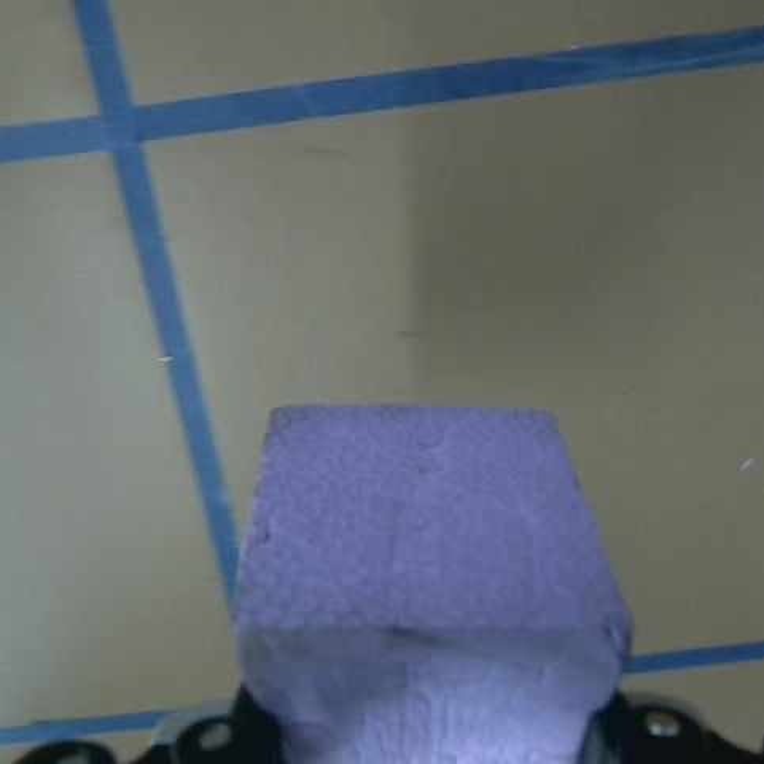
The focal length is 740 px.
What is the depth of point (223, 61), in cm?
21.0
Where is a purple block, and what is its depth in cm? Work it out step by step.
Pixel: (430, 611)
Edges: (239, 584), (615, 584)
Size in the image = 615 − 239 = 376 px
Physical size ≈ 5.6 cm
Depth = focal length × physical size / size in the image = 740 × 5.6 / 376 = 11.0 cm
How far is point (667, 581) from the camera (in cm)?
29.0
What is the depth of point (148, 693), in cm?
30.7
